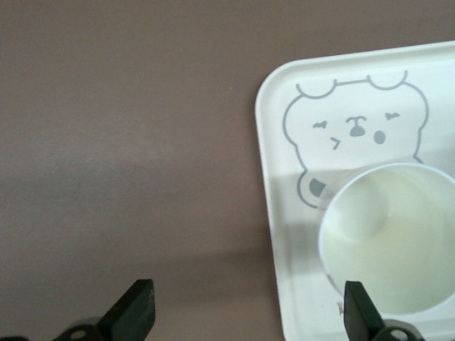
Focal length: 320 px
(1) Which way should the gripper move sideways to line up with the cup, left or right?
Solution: right
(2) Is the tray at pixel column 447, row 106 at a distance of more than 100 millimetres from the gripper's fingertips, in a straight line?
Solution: yes
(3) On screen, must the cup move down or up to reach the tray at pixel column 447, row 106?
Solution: up
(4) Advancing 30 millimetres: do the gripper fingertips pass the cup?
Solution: no
